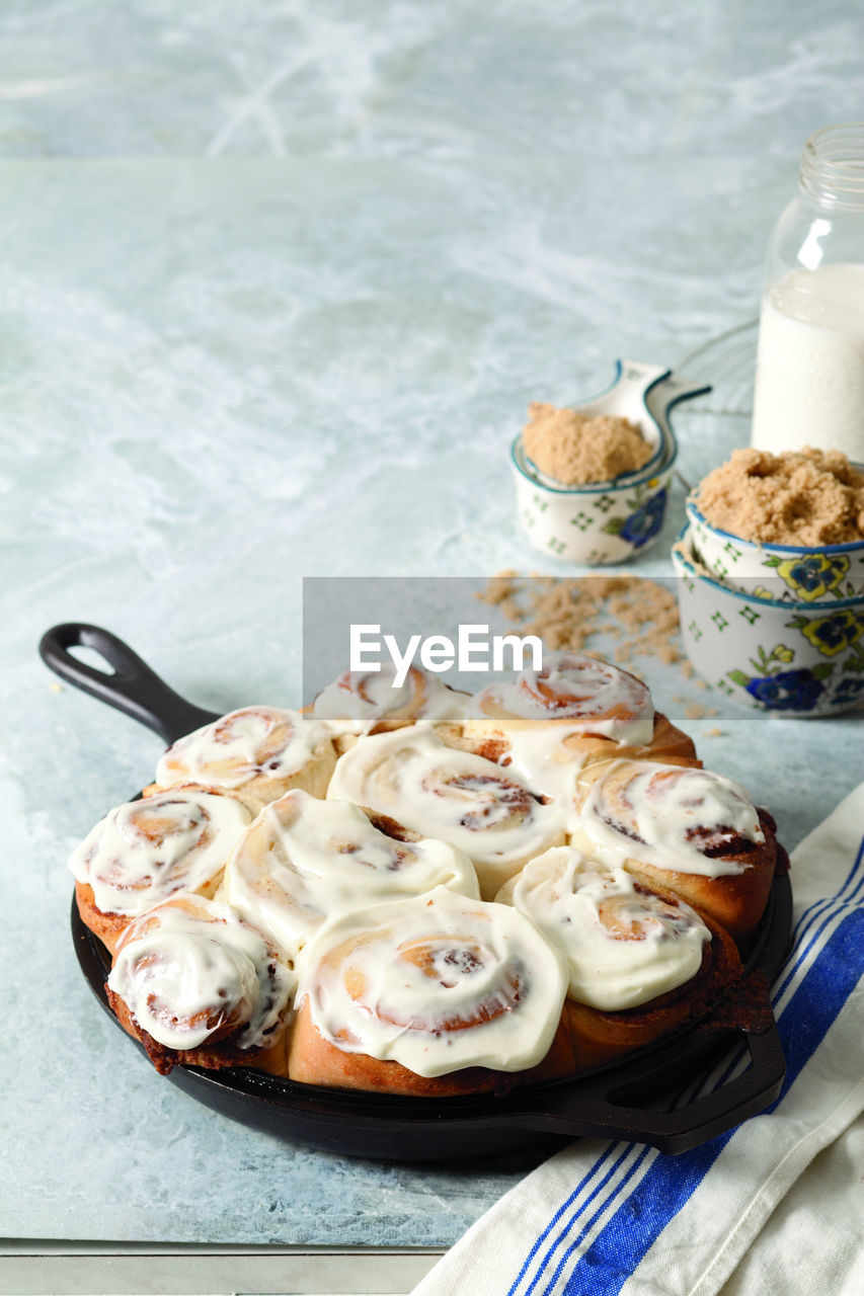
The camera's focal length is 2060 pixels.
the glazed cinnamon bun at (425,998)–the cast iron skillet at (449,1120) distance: 51 millimeters
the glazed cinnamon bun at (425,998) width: 109 millimeters
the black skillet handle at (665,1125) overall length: 106 millimeters
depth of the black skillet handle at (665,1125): 814 millimeters
